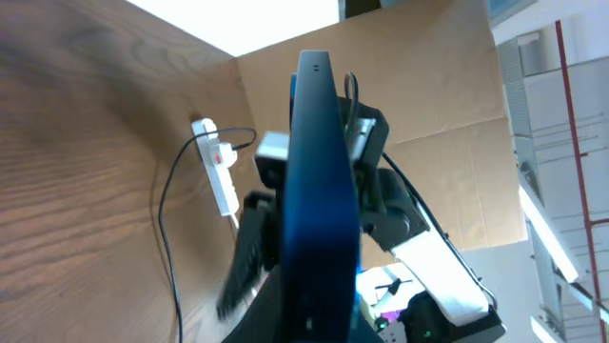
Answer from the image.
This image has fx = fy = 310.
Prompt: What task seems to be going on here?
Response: It looks like plugging or unplugging a cord at a white power strip on a wooden table.

Prompt: Camera distance of the power strip at (219, 171) (centimeters)?
Response: 63.5 centimeters

Prompt: Estimate, in the real 3D scene, the distance from the power strip at (219, 171) to the spot at pixel (131, 41). [centimeters]
Response: 27.3 centimeters

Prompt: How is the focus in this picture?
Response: The near dark blue object is blurry; the background is clearer.

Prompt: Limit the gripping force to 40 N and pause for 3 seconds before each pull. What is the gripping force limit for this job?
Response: 40 N

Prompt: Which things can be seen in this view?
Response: A wooden surface, a white power strip with a plug and black cord, tan panels, a dark gripper with a blurry dark blue part in front, and a ceiling with lights and a red pipe.

